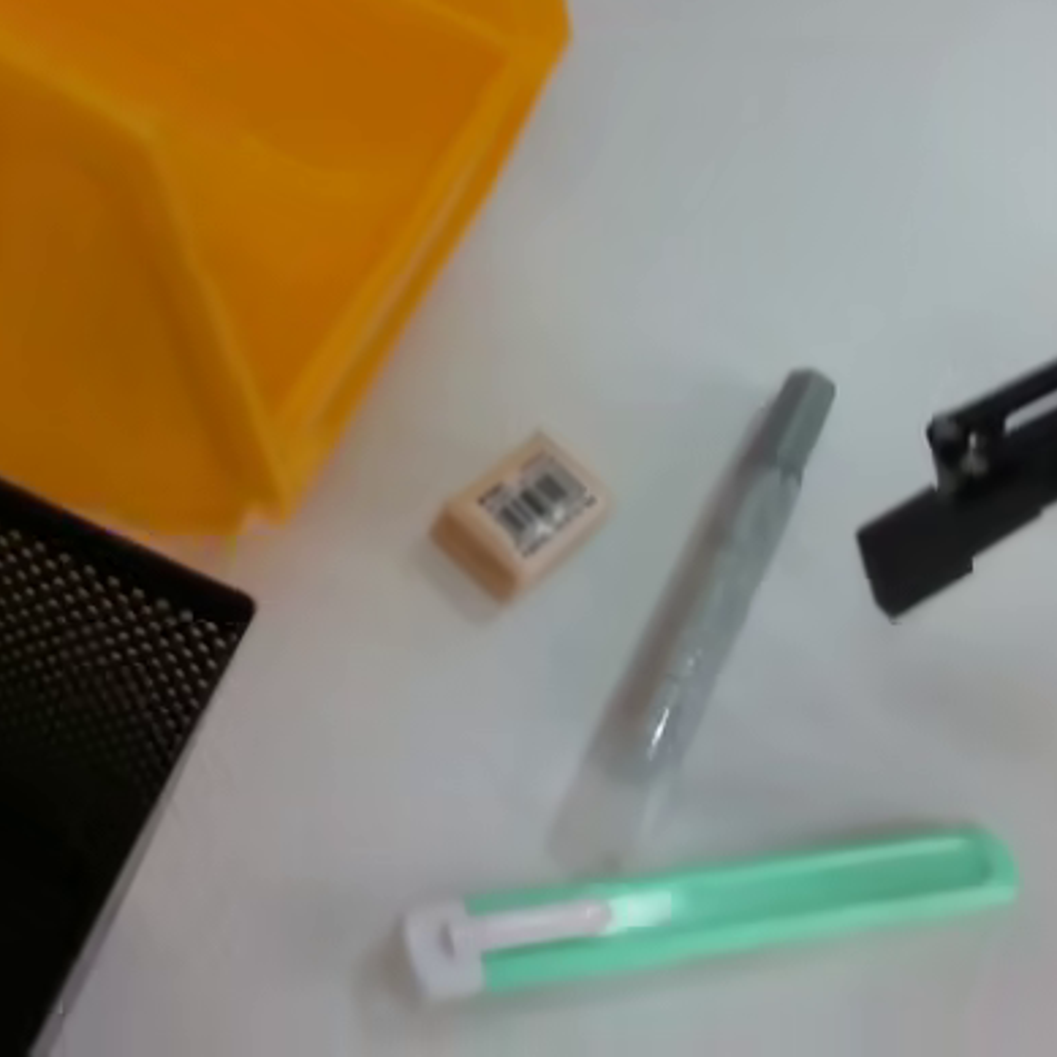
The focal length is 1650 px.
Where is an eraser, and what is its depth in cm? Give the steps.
Position in the image: (539, 501)
Endpoints: (485, 473), (561, 562)
Apparent size = sqrt((561 - 485)^2 + (562 - 473)^2) = 117 px
Actual size ≈ 2.4 cm
Depth = focal length * actual size / apparent size = 1650 * 2.4 / 117 = 33.8 cm
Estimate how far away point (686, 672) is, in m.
0.328
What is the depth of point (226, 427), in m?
0.259
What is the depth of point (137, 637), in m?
0.209
